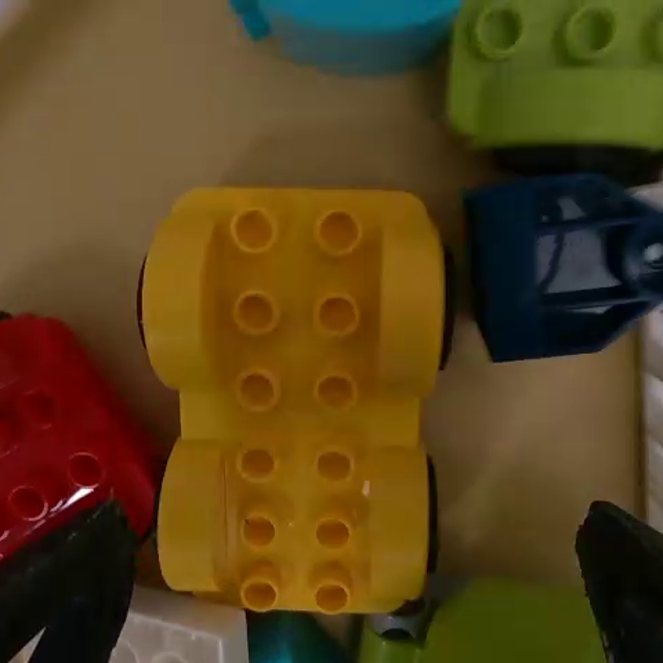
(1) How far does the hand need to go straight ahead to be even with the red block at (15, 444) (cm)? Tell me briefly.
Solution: 2.6 centimetres.
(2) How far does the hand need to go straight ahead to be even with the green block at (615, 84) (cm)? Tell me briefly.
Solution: 3.9 centimetres.
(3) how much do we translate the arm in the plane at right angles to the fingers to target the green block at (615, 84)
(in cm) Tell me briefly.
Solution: About 4.8 centimetres right and 7.1 centimetres up.
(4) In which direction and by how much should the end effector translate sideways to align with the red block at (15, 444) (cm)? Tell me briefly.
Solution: About 7.5 centimetres left, I think.
